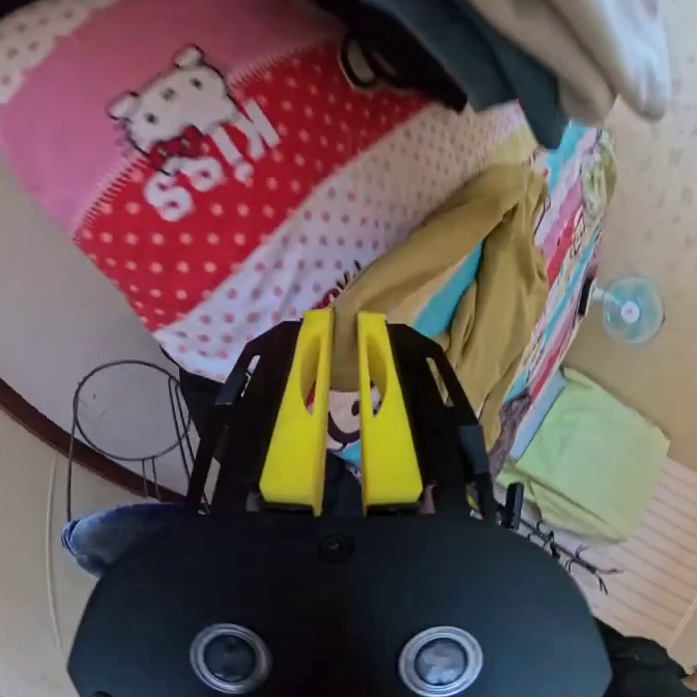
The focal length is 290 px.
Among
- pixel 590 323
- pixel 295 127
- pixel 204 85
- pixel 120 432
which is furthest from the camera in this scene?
pixel 590 323

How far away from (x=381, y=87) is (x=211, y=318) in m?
0.277

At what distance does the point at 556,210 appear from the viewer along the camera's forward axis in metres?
0.605

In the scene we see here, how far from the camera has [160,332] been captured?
0.215 metres

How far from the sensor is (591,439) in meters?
1.525

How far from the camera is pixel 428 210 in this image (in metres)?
0.326

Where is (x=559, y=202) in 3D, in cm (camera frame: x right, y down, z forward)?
(57.9, -38.3, 60.3)

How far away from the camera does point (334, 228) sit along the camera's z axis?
0.848 feet

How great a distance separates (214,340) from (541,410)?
2178 mm

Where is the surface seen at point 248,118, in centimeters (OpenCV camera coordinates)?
(-7.8, -17.2, 17.0)

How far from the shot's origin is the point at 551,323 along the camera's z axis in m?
0.895

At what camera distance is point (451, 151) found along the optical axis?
1.002ft

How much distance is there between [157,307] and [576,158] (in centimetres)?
106.8

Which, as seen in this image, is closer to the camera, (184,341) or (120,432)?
(184,341)

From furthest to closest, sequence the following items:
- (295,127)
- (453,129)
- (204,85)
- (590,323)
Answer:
(590,323) → (453,129) → (295,127) → (204,85)

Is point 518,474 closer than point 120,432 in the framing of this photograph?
No

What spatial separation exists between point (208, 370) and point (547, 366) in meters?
1.254

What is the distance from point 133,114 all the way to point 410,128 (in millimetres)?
269

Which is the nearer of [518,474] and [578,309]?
[578,309]

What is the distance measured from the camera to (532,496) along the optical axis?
5.428ft

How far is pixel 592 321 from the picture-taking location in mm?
1441

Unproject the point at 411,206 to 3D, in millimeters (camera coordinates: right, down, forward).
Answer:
(74, -163, 306)

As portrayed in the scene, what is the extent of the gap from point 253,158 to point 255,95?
53 millimetres
